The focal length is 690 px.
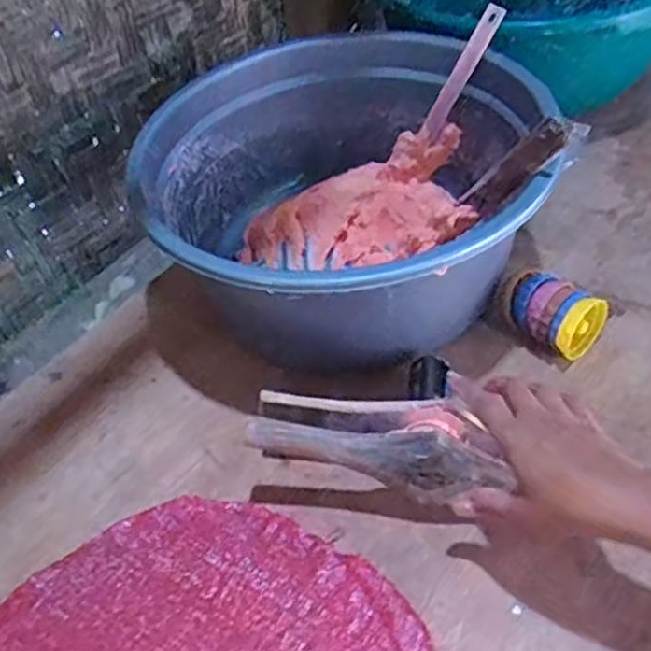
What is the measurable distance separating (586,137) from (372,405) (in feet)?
1.613

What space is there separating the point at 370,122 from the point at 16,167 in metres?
0.422

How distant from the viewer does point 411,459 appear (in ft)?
1.756

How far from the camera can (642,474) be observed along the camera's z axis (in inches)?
17.42

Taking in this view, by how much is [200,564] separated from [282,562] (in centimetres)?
6.8

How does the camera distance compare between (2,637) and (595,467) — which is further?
(2,637)

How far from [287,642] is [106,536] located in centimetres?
17.9

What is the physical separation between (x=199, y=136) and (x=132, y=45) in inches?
7.40

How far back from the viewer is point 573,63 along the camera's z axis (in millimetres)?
815

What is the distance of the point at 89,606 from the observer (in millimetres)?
544

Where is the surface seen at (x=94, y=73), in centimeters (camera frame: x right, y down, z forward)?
(-28.0, -30.6, 83.9)

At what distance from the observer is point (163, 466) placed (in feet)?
2.110

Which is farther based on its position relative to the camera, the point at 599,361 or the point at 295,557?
the point at 599,361

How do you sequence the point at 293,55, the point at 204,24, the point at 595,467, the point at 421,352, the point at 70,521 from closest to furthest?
1. the point at 595,467
2. the point at 70,521
3. the point at 421,352
4. the point at 293,55
5. the point at 204,24

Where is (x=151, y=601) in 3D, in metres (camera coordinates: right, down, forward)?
(-0.138, 0.219, 0.545)

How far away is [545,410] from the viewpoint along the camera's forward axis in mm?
501

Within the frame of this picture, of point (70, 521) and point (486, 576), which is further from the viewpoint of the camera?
point (70, 521)

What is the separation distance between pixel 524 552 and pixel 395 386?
0.653ft

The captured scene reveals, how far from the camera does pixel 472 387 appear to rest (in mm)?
535

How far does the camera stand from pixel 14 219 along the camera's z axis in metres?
0.828

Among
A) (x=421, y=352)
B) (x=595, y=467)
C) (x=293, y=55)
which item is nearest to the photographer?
(x=595, y=467)

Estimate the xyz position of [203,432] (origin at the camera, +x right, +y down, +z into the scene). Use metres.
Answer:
(-0.117, 0.103, 0.661)

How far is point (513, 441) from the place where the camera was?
484 millimetres
